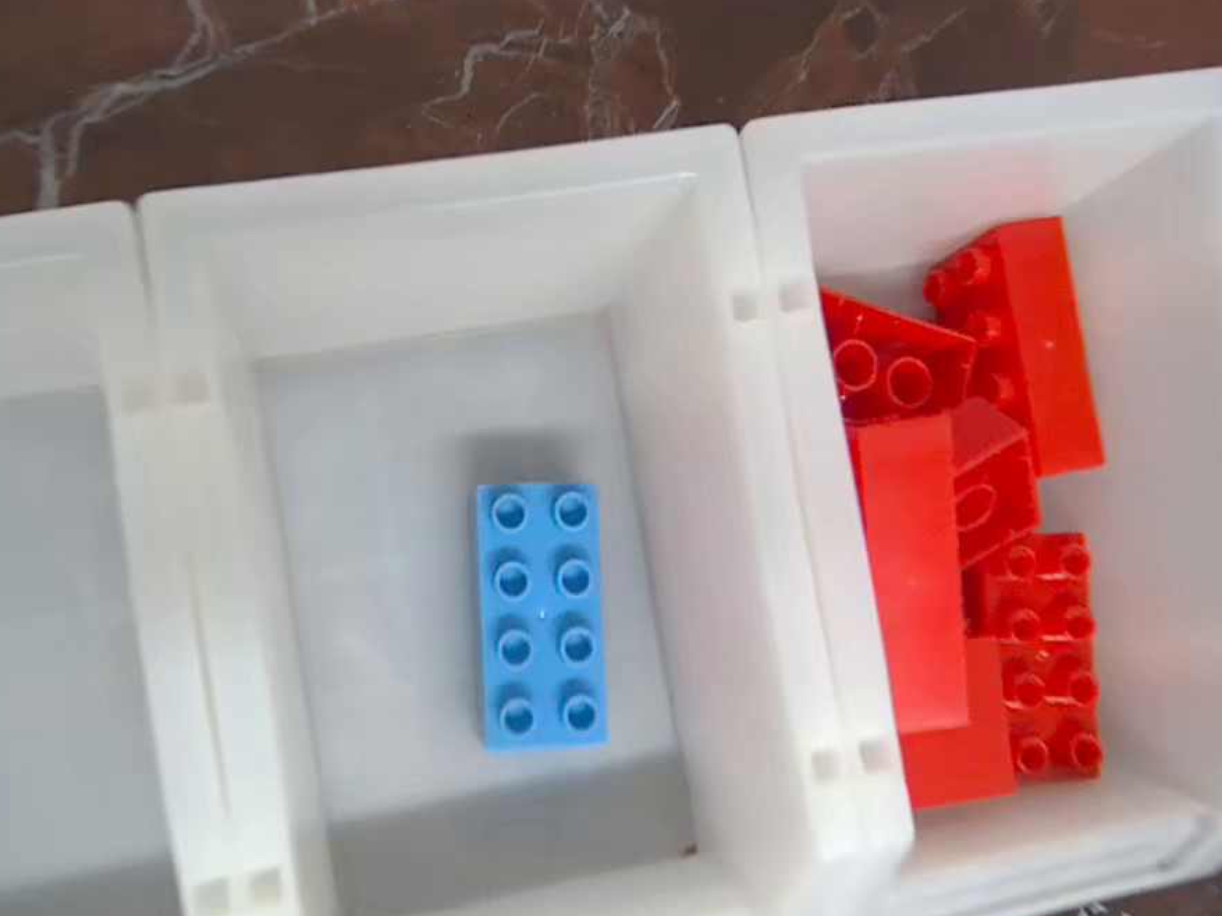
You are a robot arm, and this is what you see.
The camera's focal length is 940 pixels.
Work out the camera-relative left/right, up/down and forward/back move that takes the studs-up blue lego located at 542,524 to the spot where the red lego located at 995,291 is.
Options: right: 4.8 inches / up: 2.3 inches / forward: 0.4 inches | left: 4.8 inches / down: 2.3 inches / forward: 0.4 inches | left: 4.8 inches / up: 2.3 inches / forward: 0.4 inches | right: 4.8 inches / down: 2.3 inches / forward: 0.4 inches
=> right: 4.8 inches / up: 2.3 inches / forward: 0.4 inches
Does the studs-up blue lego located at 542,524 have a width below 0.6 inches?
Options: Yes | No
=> No
